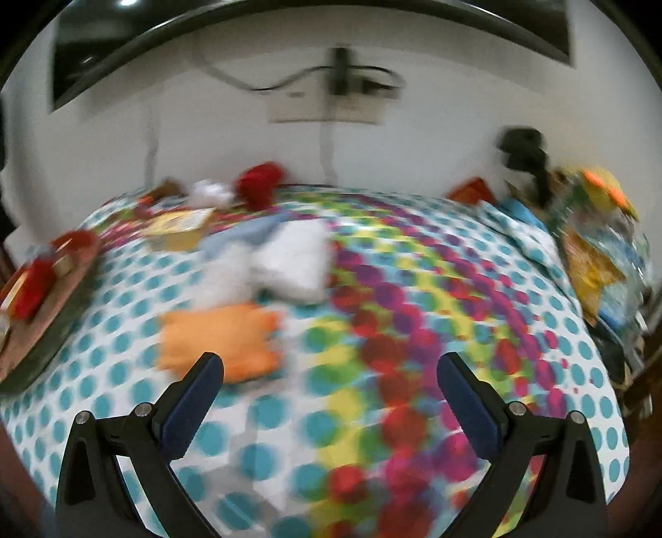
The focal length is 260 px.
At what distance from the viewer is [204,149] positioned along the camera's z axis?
1.222 ft

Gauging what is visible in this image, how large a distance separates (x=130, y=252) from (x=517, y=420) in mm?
409

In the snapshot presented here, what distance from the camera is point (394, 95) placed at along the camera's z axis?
11.66 inches

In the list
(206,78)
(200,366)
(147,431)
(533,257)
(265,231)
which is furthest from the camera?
(206,78)

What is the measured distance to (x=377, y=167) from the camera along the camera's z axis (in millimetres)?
380

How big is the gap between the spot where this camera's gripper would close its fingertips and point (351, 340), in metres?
0.057

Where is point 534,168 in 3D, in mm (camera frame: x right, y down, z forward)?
(313, -172, 267)

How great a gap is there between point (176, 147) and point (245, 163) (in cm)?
15.2

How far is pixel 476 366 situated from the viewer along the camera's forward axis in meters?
0.160

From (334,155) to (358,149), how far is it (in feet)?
0.129

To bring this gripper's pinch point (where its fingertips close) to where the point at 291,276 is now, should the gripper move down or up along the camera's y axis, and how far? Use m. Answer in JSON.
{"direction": "up", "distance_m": 0.040}

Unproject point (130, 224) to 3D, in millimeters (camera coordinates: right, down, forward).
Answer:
(-340, -97, 328)

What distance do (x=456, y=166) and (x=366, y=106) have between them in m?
0.177

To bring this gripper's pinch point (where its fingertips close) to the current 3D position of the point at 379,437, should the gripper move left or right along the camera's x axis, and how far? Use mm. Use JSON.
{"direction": "right", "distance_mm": 28}

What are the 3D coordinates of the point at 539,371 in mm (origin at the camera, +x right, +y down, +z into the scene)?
(175, 75, 148)

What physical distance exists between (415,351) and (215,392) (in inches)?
5.42

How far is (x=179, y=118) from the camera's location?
1.075ft

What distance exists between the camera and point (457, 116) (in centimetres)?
30.0

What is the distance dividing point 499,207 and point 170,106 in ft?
2.044

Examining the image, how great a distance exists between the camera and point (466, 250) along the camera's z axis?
0.907ft

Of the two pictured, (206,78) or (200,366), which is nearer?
(200,366)

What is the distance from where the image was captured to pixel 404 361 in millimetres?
169

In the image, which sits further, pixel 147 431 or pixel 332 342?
pixel 332 342

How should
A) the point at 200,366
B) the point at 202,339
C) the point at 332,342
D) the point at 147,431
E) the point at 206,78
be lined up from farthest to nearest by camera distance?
the point at 206,78
the point at 332,342
the point at 202,339
the point at 200,366
the point at 147,431

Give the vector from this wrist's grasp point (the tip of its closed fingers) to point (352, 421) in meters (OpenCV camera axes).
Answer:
(0.013, 0.048, 0.008)

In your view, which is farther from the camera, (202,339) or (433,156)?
(433,156)

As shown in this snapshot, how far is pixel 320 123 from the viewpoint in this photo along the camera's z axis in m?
0.339
